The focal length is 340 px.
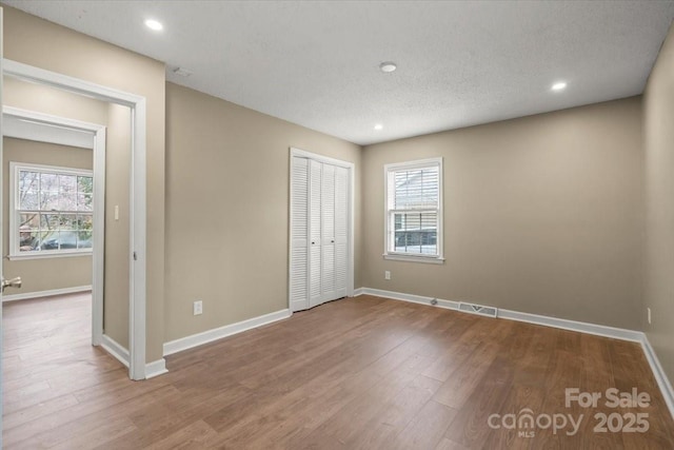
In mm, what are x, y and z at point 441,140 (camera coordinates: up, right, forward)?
(1194, 1486, 4789)

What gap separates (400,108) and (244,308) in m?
2.87

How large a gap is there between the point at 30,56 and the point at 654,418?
4650mm

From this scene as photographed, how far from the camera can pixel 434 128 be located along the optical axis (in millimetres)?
4617

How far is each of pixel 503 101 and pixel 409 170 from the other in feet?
5.69

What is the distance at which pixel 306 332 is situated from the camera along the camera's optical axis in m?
3.71

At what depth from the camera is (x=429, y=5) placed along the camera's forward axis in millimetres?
2107

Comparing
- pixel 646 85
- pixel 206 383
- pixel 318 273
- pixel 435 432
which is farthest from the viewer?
pixel 318 273

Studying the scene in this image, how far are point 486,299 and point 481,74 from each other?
2768 millimetres

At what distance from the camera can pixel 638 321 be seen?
3439 millimetres

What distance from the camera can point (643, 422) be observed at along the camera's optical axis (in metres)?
2.13

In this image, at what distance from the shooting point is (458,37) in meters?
2.44

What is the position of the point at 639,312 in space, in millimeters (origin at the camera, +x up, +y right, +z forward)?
(-889, 3079, 3436)

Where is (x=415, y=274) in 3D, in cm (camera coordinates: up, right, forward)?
(-74, 117, 504)

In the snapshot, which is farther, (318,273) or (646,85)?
(318,273)

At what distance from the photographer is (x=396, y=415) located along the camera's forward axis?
219 centimetres

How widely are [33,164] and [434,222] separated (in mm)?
6271

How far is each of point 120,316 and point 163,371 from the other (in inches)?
26.8

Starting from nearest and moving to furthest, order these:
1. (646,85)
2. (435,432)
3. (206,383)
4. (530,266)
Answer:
(435,432) < (206,383) < (646,85) < (530,266)

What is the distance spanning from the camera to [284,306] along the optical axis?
14.1ft

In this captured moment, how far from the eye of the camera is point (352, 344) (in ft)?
11.1

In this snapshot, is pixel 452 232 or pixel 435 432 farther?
pixel 452 232
